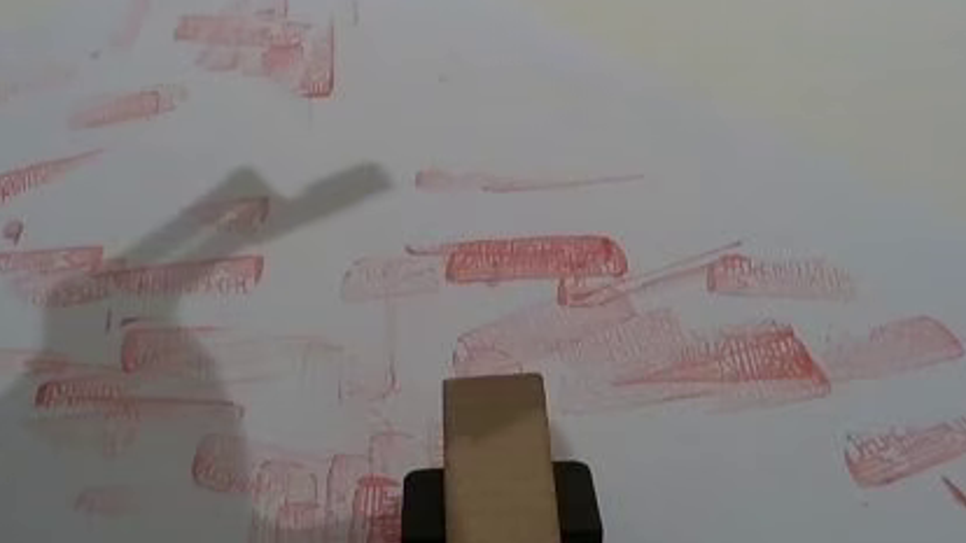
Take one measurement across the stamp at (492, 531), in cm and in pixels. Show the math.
Actual size ≈ 1.8 cm
Endpoints: (446, 534), (560, 528)
Size in pixels = sqrt((560 - 446)^2 + (534 - 528)^2) = 114 px
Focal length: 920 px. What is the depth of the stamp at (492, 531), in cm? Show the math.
Depth = focal length * actual size / size in pixels = 920 * 1.8 / 114 = 14.5 cm
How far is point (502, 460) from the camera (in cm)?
15.2
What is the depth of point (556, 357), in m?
0.177
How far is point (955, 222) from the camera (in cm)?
18.4
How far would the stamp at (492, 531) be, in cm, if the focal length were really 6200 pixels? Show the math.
Depth = focal length * actual size / size in pixels = 6200 * 1.8 / 114 = 97.9 cm
